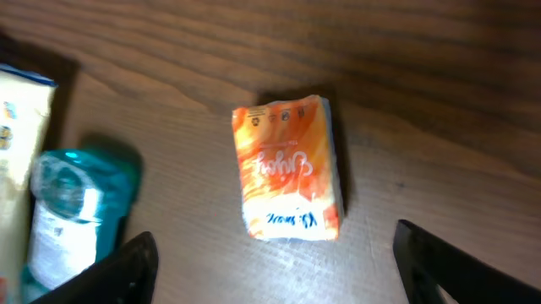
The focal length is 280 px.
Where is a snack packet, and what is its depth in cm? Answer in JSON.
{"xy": [292, 197], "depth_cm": 13.6}
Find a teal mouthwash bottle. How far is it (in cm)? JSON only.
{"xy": [83, 181], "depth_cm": 18.4}
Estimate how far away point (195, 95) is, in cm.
18.8
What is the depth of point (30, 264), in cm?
20.4
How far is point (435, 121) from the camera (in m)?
0.141
